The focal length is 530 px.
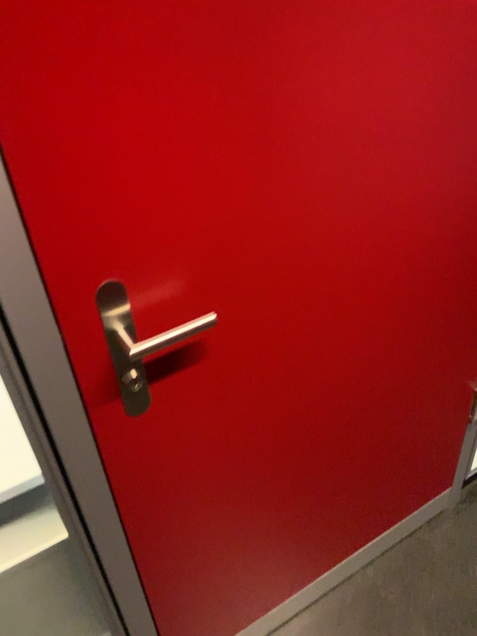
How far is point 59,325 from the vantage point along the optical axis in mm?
665

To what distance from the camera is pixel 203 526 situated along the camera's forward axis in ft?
3.38

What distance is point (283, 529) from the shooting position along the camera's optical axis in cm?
120

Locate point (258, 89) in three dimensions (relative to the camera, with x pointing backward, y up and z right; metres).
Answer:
(-0.66, 0.28, 0.03)

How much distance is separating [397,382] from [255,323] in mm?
481

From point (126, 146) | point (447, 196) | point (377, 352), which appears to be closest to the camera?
point (126, 146)

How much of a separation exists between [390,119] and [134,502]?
75 cm

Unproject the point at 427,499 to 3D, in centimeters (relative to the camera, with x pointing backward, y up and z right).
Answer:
(-159, -57, 57)

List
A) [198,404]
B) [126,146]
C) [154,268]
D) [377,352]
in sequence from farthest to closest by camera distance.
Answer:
[377,352], [198,404], [154,268], [126,146]

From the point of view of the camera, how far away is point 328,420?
109cm

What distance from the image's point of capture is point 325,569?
1423mm

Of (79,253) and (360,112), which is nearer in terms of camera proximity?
(79,253)

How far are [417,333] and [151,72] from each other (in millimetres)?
786

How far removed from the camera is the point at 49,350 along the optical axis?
67cm

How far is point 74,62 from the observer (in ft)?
1.76

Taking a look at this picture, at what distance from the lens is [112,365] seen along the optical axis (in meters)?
0.73

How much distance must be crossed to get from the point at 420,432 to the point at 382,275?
57 cm

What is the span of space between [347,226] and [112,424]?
49cm

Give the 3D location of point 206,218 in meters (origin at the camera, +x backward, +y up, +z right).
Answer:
(-0.71, 0.12, -0.04)

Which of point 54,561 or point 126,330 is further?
point 54,561

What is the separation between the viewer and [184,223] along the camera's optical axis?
693 mm

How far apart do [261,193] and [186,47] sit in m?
0.22

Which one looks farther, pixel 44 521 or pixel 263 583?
pixel 263 583
